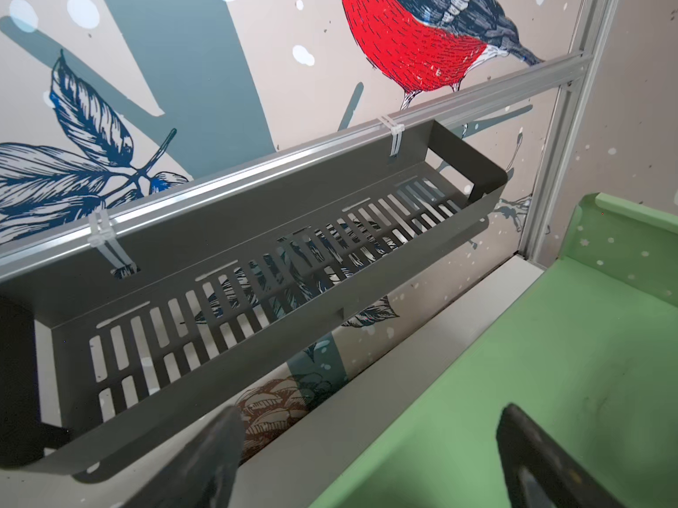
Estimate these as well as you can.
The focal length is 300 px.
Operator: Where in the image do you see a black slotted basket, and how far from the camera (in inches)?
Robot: column 241, row 284, 11 in
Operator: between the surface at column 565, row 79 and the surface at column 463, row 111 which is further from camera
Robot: surface at column 565, row 79
